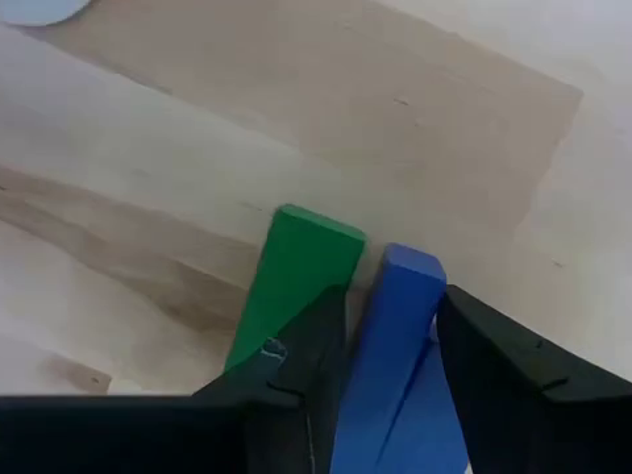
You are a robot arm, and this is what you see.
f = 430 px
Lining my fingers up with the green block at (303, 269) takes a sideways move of 2.5 centimetres to the left.
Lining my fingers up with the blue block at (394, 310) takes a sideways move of 0.2 centimetres to the left.
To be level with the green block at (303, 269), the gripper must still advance 0.6 centimetres.
